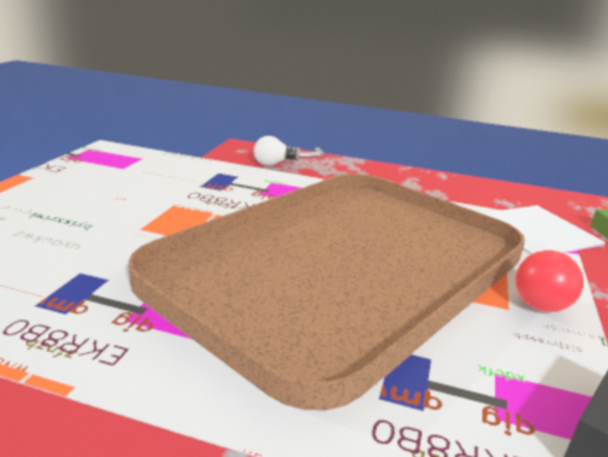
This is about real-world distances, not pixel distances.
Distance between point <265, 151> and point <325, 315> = 26.0 centimeters
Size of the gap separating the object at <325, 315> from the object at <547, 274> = 1.4 centimeters
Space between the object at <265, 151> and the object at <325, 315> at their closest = 6.5 centimeters
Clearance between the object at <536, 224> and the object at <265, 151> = 18.2 centimeters
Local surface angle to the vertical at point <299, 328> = 90°
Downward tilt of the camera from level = 26°
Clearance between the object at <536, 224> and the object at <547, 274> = 5.4 centimeters
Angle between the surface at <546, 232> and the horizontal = 0°
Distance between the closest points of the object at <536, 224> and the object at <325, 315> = 0.4 centimeters
